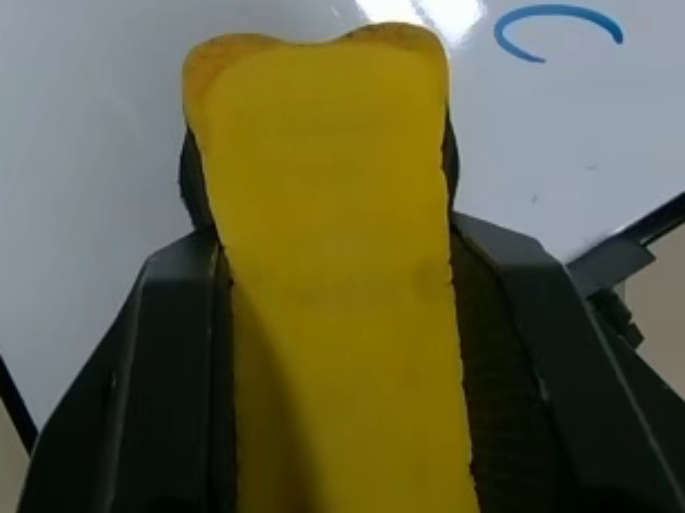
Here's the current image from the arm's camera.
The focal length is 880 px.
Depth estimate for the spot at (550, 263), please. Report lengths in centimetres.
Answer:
8.5 cm
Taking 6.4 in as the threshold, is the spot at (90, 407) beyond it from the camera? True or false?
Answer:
false
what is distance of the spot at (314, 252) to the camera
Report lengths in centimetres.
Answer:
9.1 cm
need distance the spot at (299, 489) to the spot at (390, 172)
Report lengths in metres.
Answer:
0.034 m
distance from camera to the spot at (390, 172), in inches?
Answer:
3.7 in
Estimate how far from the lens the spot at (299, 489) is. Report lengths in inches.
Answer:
3.4 in
